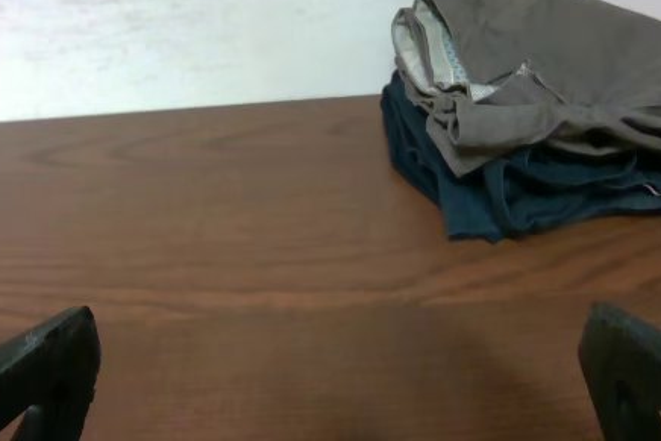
From the jaws, how far left or right is the grey garment at (x=607, y=84)? Roughly is fine. Say it as you would aloud. -> right twenty-three centimetres
Would a 21 centimetres advance of the TCP along its approach vector fall short of the grey garment at (x=607, y=84)? Return a boolean. -> true
